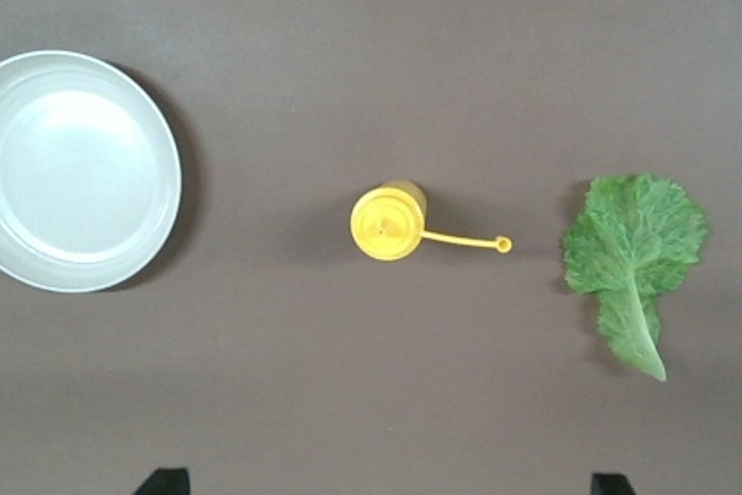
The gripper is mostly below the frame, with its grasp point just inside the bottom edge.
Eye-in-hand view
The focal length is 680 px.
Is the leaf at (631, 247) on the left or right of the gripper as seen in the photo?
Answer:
right
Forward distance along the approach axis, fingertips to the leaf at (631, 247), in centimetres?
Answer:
40.1
